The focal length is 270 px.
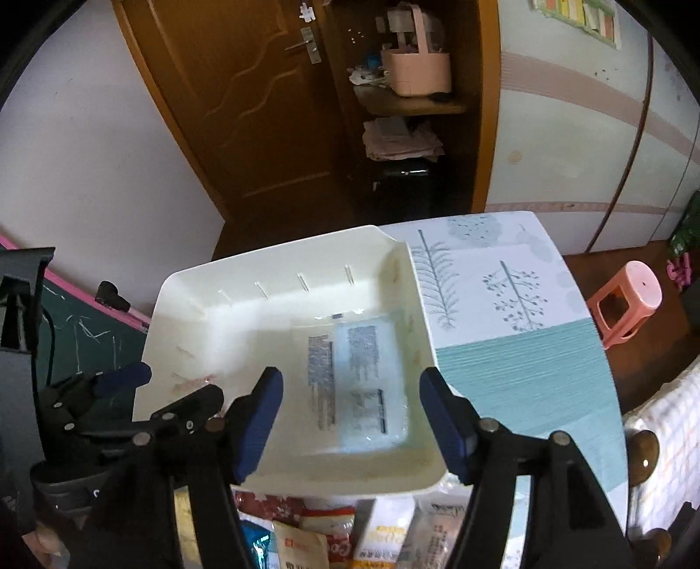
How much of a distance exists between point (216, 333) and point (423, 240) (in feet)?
1.042

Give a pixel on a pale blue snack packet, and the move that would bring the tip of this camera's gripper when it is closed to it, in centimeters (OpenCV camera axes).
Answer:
[359,381], offset (0.7, 3.9, 11.6)

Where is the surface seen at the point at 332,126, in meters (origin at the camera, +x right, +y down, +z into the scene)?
(-0.090, -0.848, 1.097)

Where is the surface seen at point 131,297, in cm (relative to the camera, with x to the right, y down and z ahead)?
(-82.5, -1.4, 76.1)

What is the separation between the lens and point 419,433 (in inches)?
8.11

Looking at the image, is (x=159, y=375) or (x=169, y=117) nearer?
(x=159, y=375)

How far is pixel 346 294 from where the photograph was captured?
0.330m

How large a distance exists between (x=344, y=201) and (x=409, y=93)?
2.925ft

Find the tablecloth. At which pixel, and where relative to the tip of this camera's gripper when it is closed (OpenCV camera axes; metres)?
(516, 372), offset (0.178, 0.040, 0.113)

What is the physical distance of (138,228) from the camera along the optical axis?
0.803 meters

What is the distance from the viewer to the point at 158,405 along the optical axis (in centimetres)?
24.0

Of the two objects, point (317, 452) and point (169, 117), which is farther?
point (169, 117)

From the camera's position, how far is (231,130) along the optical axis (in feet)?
3.401

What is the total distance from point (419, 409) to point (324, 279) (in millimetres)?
190

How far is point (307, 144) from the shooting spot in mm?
1171

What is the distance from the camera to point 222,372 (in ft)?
0.997

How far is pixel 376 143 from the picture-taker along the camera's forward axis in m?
0.898

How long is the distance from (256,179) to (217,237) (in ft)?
1.335

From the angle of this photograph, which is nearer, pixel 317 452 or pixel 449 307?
pixel 317 452

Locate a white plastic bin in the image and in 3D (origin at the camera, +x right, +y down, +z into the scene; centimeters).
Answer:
(280,254), at (-7.9, -5.3, 29.0)

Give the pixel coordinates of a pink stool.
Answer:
(626, 302)
